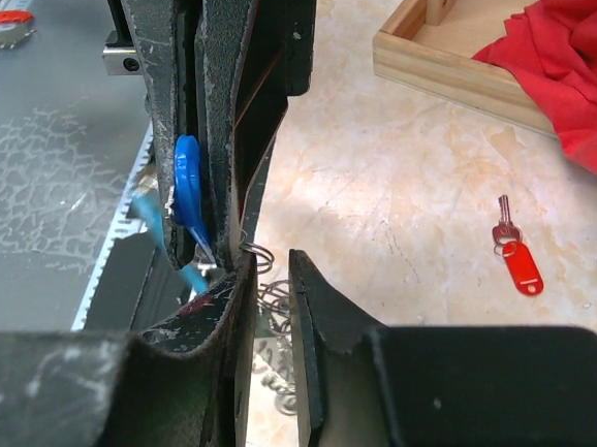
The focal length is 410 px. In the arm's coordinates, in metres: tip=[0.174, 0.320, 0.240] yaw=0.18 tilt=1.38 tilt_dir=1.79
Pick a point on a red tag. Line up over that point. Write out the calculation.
Red tag: pixel (527, 279)
Where the gripper would land: (274, 257)
Offset right in the image: about 0.174 m
Offset up in the image: about 0.053 m, ignoring height (the point only appears below the landing spot because of the viewpoint)
Image right, in the arm's axes = (cos(yaw), sin(yaw)) = (cos(0.18), sin(0.18)) = (0.984, 0.179)
Image up, in the arm's axes = (-sin(yaw), cos(yaw)) = (-0.179, 0.984)
Move = offset right * image right + offset up * image up = 0.174 * (0.984, 0.179) + 0.053 * (-0.179, 0.984) = (0.162, 0.083) m
Goal = tip + move = (0.174, 0.320) + (0.162, 0.083) = (0.336, 0.403) m
Distance to move = sqrt(0.162^2 + 0.083^2) = 0.182 m
Already lined up (within 0.02 m)? 0.182 >= 0.02, so no
